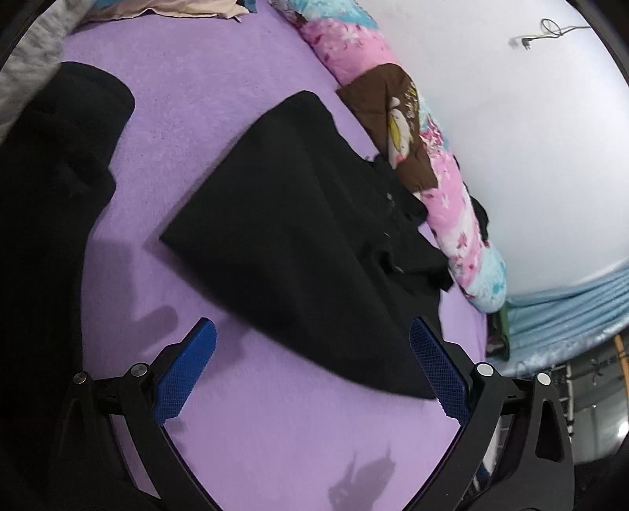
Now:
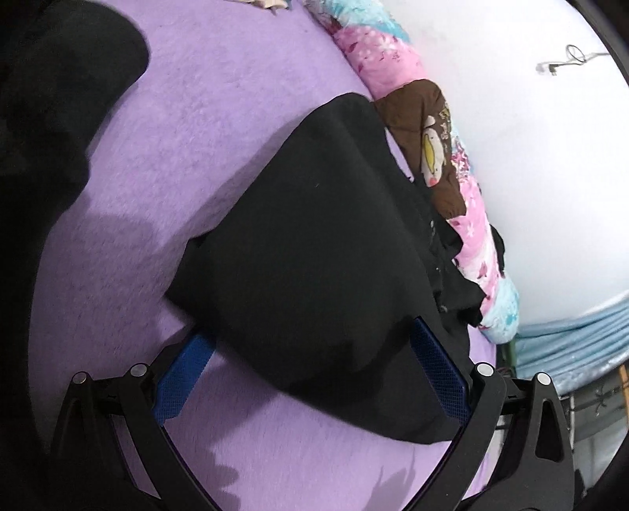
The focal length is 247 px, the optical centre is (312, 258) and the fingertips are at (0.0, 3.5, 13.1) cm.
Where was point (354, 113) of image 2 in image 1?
[300, 111]
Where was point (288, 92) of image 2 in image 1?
[247, 99]
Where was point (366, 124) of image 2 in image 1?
[314, 118]
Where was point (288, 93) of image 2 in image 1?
[246, 100]
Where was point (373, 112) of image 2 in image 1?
[328, 104]
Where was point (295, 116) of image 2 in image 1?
[253, 119]
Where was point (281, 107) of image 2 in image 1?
[239, 114]
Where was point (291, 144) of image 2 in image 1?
[238, 149]
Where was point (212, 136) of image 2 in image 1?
[184, 149]
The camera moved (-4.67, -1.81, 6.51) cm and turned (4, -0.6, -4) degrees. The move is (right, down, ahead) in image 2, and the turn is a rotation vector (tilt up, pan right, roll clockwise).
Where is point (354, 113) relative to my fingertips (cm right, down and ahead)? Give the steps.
In image 1: (300, 111)
Lens distortion: too large to triangulate
Estimated depth ≈ 23.1 cm
Right of the camera ≈ 4.5 cm
Down from the camera ≈ -15.8 cm
From the fingertips = (right, down, depth) - fingertips = (4.5, -15.8, 23.1) - (0.0, 3.5, 13.1) = (4.5, -19.3, 10.0) cm
Between the fingers? no
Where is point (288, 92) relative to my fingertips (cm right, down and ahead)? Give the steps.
In image 1: (247, 99)
Lens distortion: too large to triangulate
Estimated depth ≈ 23.2 cm
Right of the camera ≈ -2.7 cm
Down from the camera ≈ -18.7 cm
From the fingertips = (right, down, depth) - fingertips = (-2.7, -18.7, 23.2) - (0.0, 3.5, 13.1) = (-2.7, -22.2, 10.1) cm
Between the fingers? no
